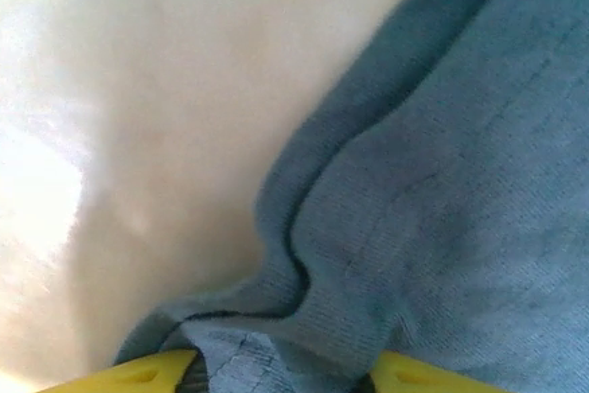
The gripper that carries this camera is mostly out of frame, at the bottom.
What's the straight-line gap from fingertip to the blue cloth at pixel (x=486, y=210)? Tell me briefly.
5 cm from the fingertips.
